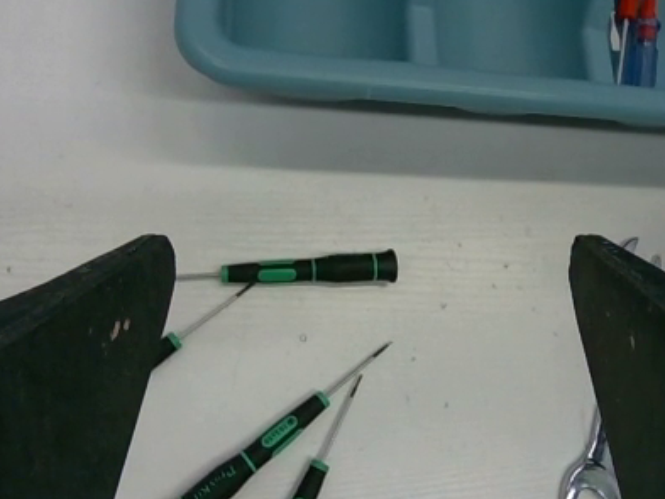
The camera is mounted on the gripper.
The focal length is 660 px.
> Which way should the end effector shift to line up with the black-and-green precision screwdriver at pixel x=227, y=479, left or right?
left
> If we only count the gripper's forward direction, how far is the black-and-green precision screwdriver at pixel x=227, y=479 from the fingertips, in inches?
0.3 in
